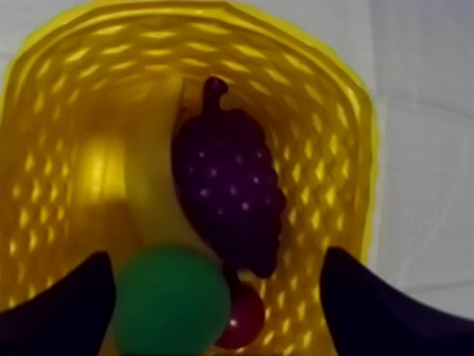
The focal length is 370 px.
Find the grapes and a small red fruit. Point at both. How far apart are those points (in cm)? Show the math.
Grapes: pixel (230, 187), depth ~ 22.0 cm
Small red fruit: pixel (245, 315), depth ~ 22.6 cm
Difference across the image ~ 8.2 cm
Depth difference = 22.6 - 22.0 = 0.6 cm
Straight-line distance = sqrt(difference across the image**2 + depth difference**2) = sqrt(8.2**2 + 0.6**2) = 8.2 cm
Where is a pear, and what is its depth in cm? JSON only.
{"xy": [171, 300], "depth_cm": 18.3}
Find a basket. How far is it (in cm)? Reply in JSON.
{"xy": [351, 104], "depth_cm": 19.1}
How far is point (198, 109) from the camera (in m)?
0.236
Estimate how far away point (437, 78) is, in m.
0.311
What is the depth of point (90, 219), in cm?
23.4
